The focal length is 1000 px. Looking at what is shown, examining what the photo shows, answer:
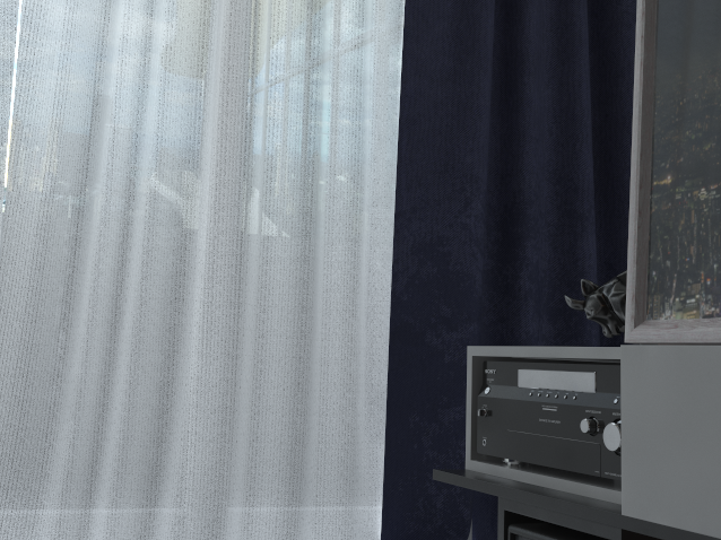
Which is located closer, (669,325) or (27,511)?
(669,325)

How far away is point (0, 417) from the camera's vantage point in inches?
78.7

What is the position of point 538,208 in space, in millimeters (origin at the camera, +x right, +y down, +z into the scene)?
(444, -156, 2539)

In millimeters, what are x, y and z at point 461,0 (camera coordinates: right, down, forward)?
(254, -678, 2499)

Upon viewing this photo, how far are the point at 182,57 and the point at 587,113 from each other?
104cm

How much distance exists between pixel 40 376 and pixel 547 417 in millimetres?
1111

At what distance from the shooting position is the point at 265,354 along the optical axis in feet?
7.45

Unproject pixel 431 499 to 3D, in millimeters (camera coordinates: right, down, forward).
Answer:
(161, 532, 2374)

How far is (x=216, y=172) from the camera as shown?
2240 mm

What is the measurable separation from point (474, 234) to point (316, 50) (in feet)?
1.90

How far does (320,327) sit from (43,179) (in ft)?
2.33

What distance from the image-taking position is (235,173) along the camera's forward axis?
7.33 ft

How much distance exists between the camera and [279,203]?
2.30m

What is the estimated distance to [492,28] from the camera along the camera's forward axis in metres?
2.49

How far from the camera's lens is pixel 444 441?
2377mm

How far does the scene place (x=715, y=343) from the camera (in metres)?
1.06

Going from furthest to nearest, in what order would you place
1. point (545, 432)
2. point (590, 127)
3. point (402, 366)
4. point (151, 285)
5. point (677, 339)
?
1. point (590, 127)
2. point (402, 366)
3. point (151, 285)
4. point (545, 432)
5. point (677, 339)

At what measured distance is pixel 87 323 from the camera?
2102 mm

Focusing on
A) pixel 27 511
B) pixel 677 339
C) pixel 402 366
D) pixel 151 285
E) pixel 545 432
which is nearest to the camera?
pixel 677 339

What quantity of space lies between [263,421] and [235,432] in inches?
3.5

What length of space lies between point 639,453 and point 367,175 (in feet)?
4.52

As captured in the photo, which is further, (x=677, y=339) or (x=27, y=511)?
(x=27, y=511)
